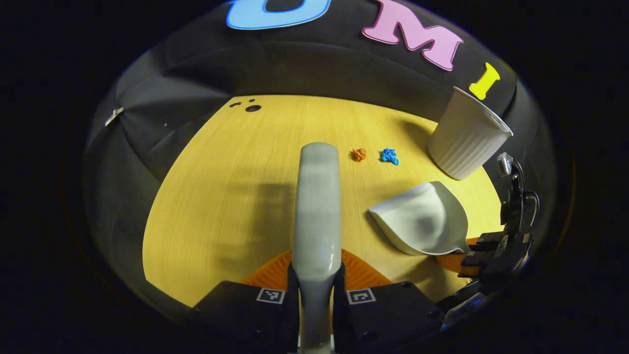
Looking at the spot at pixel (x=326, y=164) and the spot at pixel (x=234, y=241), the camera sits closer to the spot at pixel (x=326, y=164).
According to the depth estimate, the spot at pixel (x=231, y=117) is 42.8 cm from the camera.
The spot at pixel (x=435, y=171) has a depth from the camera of 34.4 cm.
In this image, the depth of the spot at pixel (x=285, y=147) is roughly 35.3 cm.
